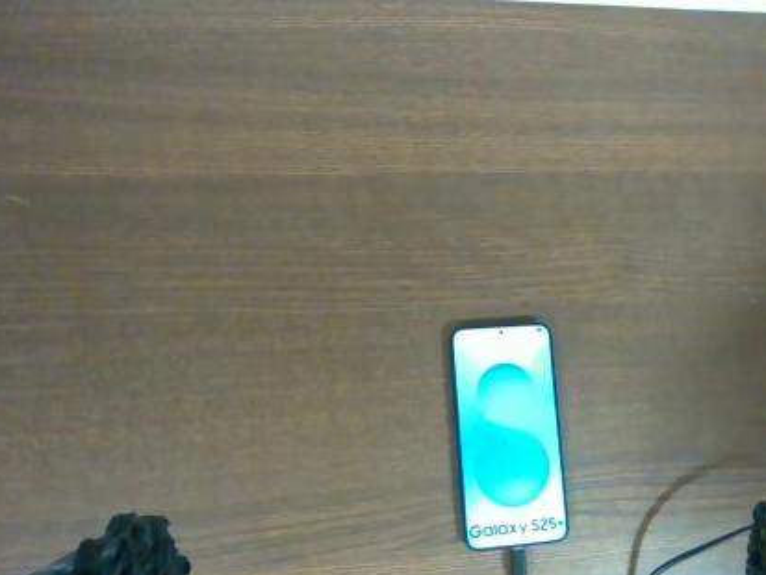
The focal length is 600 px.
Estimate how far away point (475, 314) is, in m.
0.454
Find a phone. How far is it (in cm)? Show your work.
Pixel: (499, 353)
Edges: (500, 326), (517, 544)
Size in the image = sqrt((517 - 500)**2 + (544 - 326)**2) = 219 px
Real size ~ 15.7 cm
Distance from the camera = focal length * real size / size in the image = 600 * 15.7 / 219 = 43.0 cm
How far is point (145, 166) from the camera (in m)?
0.429
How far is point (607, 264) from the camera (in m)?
0.476
